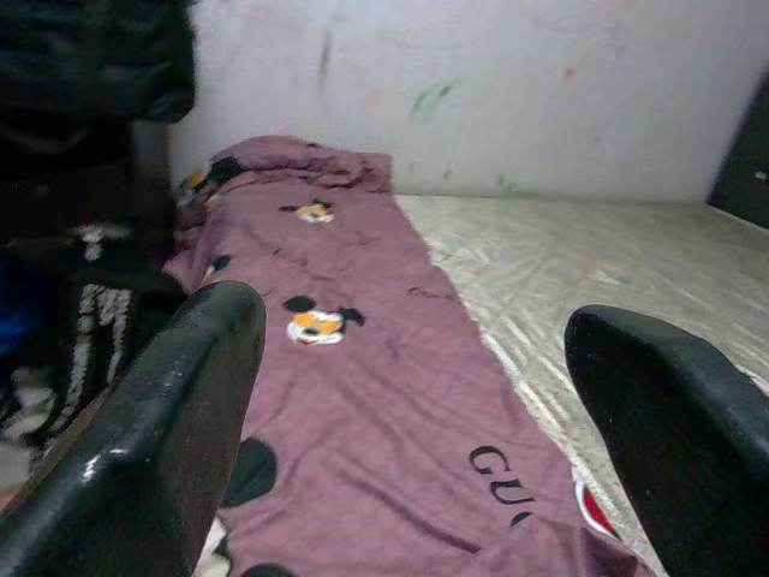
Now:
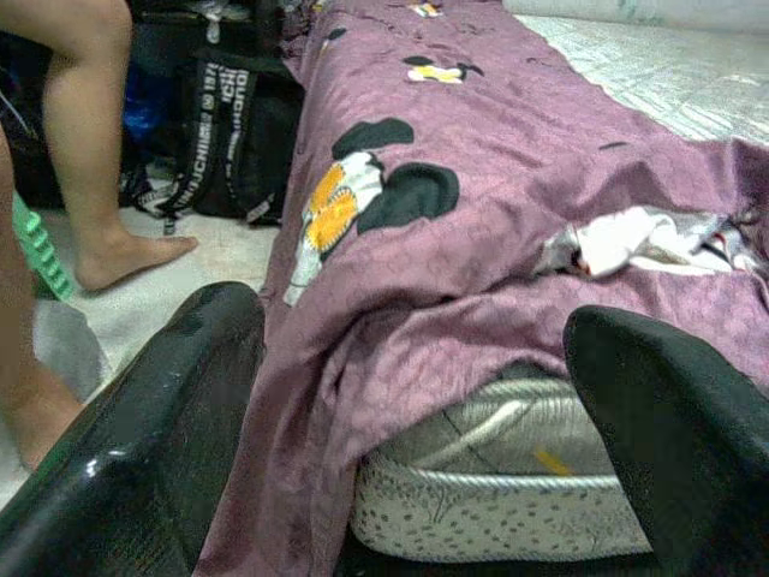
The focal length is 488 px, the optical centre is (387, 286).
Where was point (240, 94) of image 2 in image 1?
[122, 315]
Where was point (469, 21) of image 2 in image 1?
[357, 225]
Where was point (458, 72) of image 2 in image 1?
[339, 321]
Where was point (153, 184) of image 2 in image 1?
[24, 398]
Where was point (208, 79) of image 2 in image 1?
[84, 303]
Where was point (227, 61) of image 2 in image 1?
[107, 282]
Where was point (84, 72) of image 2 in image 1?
out of view
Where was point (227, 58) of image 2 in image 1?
[107, 280]
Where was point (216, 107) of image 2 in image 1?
[95, 329]
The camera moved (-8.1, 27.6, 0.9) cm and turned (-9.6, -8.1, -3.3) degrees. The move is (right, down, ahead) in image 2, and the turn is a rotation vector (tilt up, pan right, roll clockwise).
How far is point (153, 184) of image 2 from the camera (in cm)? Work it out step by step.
In image 1: (24, 398)
Lens distortion: small
With the camera's turn undone = (24, 398) rotated by (9.6, 8.1, 3.3) degrees = (124, 292)
Parallax in y = 292 - 184 = 108 px
Pixels from centre = 292 - 286 = 6 px
Depth = (focal length * move down - pixels from centre * move ahead) / parallax = (488 * 27.6 - 6 * 0.9) / 108 = (13468.8 - 5.4) / 108 = 13463.4 / 108 = 124.7 cm
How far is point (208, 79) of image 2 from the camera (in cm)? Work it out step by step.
In image 1: (84, 303)
Lens distortion: small
With the camera's turn undone = (84, 303) rotated by (9.6, 8.1, 3.3) degrees = (172, 208)
Parallax in y = 208 - 79 = 129 px
Pixels from centre = 208 - 286 = -78 px
Depth = (focal length * move down - pixels from centre * move ahead) / parallax = (488 * 27.6 - (-78) * 0.9) / 129 = (13468.8 - (-70.2)) / 129 = 13539 / 129 = 105.0 cm
